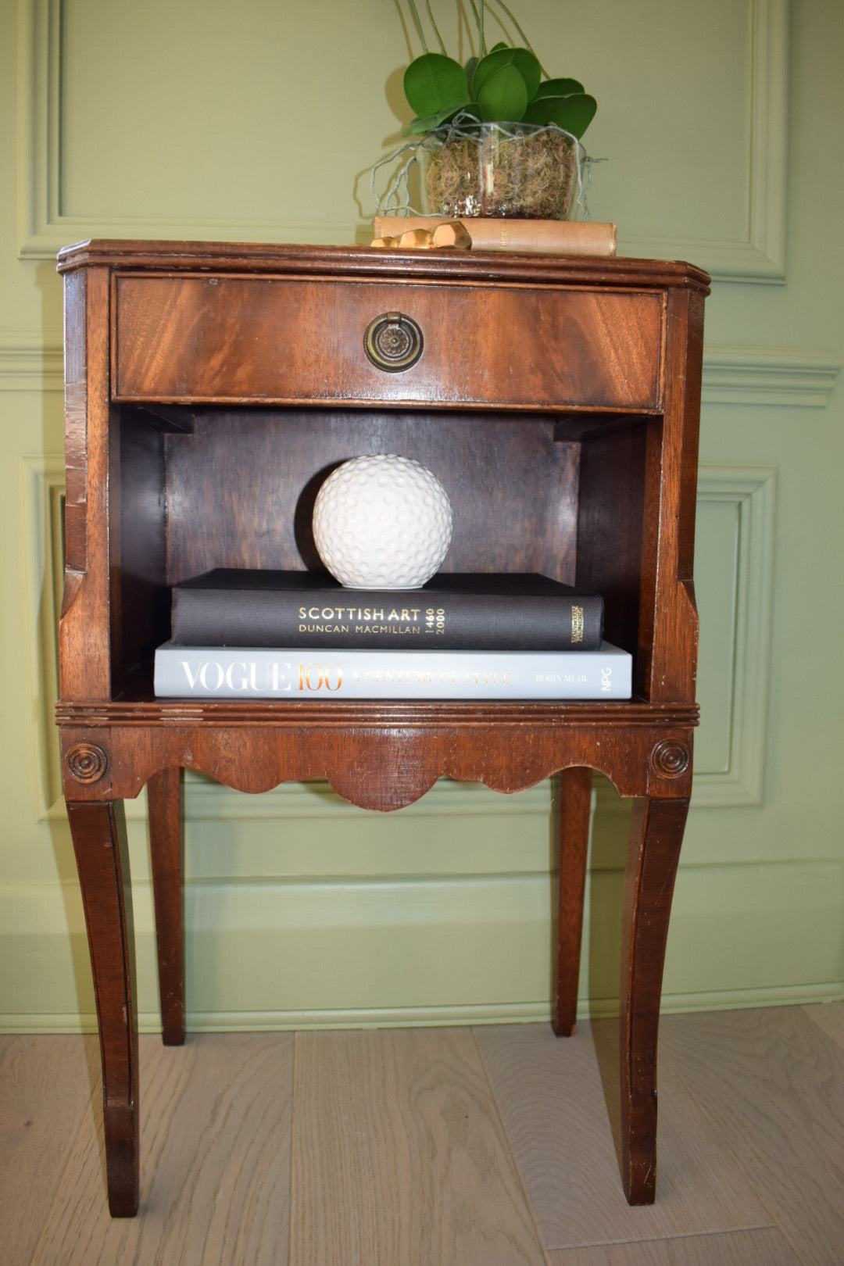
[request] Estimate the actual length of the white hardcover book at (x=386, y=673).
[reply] ~12.1 inches.
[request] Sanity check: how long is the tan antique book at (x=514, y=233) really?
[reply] ~6.6 inches.
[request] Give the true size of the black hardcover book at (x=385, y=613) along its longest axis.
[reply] ~11.2 inches.
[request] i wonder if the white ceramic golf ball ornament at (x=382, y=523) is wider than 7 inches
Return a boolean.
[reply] False
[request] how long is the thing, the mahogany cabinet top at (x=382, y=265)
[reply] ~16.1 inches.
